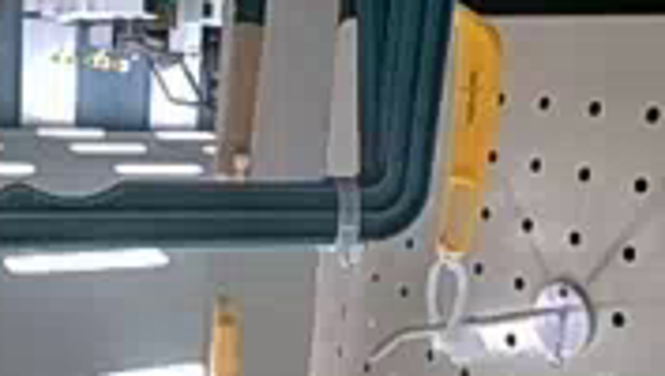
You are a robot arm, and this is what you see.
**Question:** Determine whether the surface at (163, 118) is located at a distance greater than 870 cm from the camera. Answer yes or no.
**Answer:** No

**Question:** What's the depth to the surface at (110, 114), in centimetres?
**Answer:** About 510 cm.

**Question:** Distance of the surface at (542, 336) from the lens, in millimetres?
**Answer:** Around 370 mm.

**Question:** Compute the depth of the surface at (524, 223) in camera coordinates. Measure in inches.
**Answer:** It's about 15 in away.

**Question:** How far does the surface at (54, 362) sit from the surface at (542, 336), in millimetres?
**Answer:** About 2840 mm, straight-line.

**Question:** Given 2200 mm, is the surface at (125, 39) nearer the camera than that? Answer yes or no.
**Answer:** No

